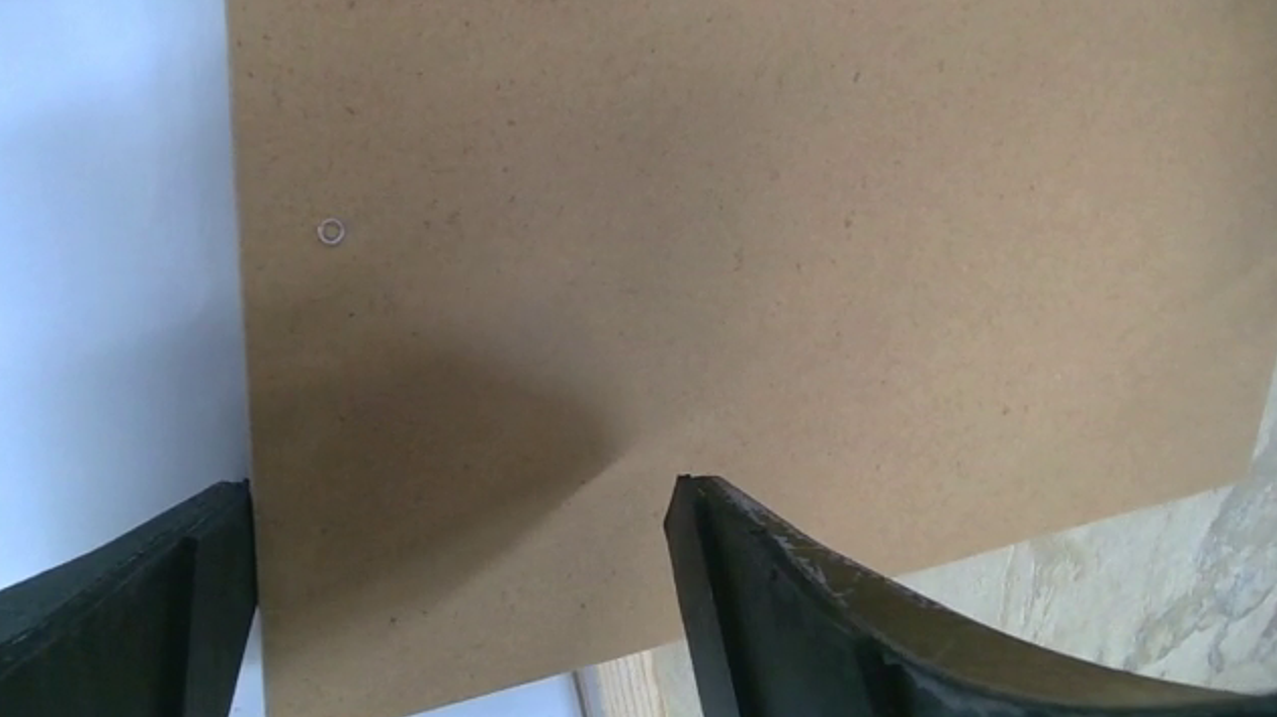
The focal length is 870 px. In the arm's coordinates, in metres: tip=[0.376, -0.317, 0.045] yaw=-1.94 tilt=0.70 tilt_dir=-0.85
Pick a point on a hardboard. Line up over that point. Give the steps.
Hardboard: pixel (761, 158)
Going straight down, the gripper lands at: (446, 468)
Gap right in the image ≈ 0.065 m
Gap up in the image ≈ 0.056 m
Image right, in the arm's axes = (cos(yaw), sin(yaw)) = (cos(-1.94), sin(-1.94)) = (-0.361, -0.933)
Image up, in the arm's axes = (-sin(yaw), cos(yaw)) = (0.933, -0.361)
Move = gap right × image right + gap up × image up = 0.065 × (-0.361, -0.933) + 0.056 × (0.933, -0.361) = (0.029, -0.081) m
Target = tip + move = (0.376, -0.317) + (0.029, -0.081) = (0.405, -0.398) m
Length of the move = √(0.029² + (-0.081)²) = 0.086 m
Lined up already (within 0.02 m)? 0.086 ≥ 0.02, so no
